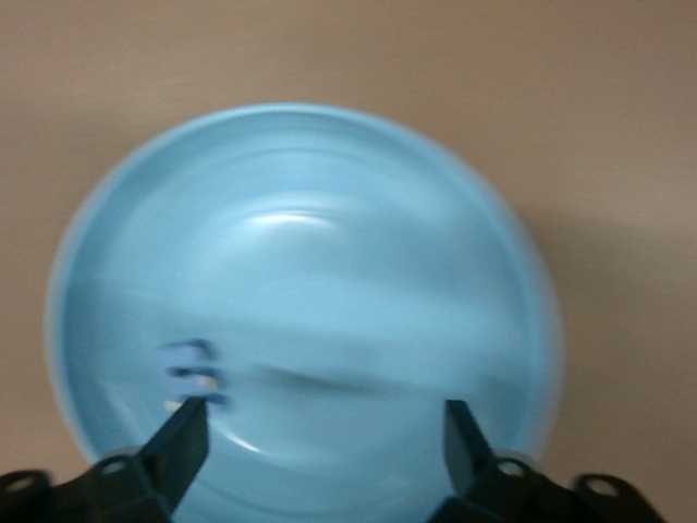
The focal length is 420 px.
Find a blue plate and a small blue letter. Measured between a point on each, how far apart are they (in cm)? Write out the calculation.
Blue plate: at (327, 174), depth ≈ 17.1 cm
Small blue letter: at (191, 371), depth ≈ 18.9 cm
Gap in the image plane ≈ 10.5 cm
Depth gap = 18.9 - 17.1 = 1.8 cm
Straight-line distance = √(gap in the image plane² + depth gap²) = √(10.5² + 1.8²) = 10.7 cm
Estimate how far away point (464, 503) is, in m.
0.086
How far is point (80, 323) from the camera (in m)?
0.177
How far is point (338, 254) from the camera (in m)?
0.179
